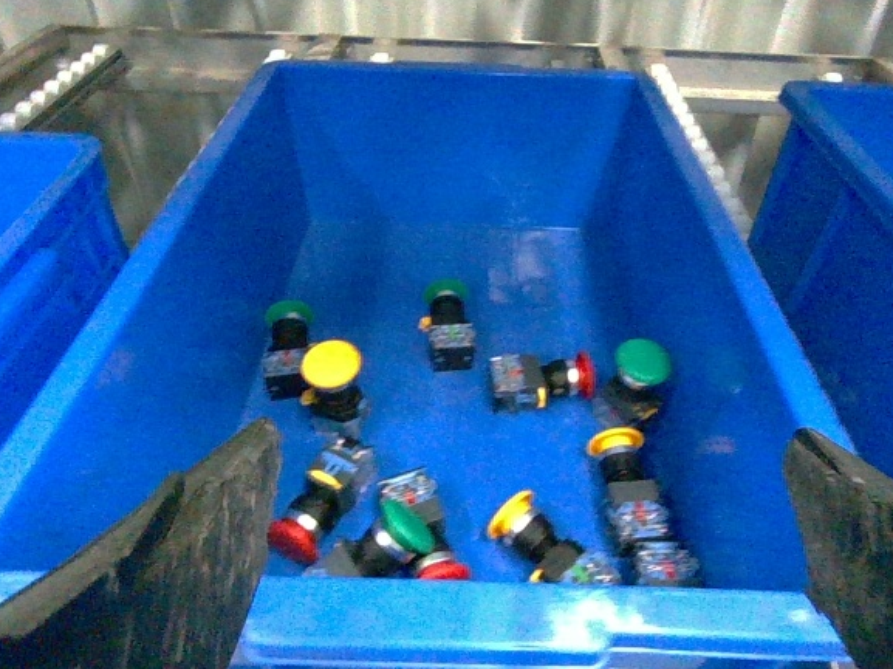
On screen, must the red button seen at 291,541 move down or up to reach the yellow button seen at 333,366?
Up
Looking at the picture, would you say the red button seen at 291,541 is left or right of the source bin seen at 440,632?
Left
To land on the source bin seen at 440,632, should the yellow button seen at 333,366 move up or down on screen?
Down
